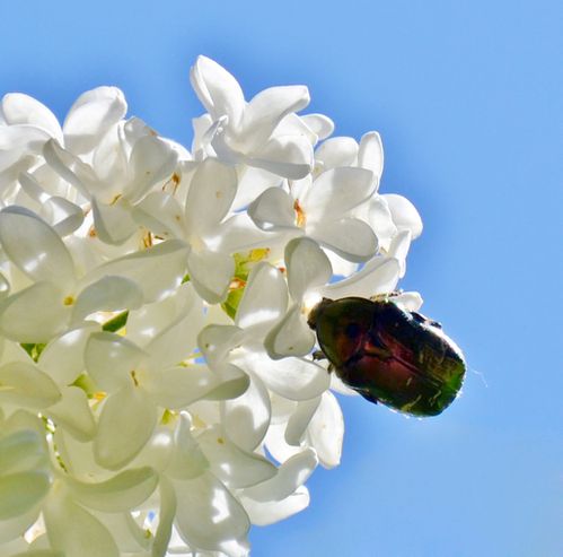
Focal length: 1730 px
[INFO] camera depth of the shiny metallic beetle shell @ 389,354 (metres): 0.191
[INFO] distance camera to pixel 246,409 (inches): 7.3
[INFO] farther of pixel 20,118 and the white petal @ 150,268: pixel 20,118
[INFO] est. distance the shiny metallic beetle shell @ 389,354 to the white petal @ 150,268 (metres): 0.029
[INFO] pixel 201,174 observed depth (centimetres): 18.8
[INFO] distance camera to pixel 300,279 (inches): 7.3
